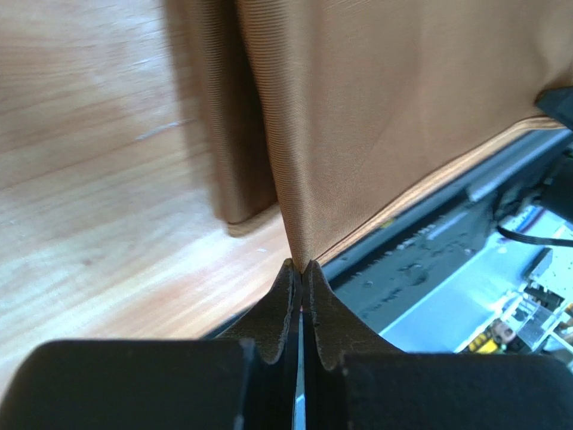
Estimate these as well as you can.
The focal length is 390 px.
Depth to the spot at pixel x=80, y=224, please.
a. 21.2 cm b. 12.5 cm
b
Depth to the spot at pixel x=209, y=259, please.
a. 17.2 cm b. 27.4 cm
a
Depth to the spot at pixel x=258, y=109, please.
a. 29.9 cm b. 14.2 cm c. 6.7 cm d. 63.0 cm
b
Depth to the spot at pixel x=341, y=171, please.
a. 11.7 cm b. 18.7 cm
b
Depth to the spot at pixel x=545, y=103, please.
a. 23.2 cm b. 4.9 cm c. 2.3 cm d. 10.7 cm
a
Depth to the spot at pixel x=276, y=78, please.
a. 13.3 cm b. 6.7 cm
a
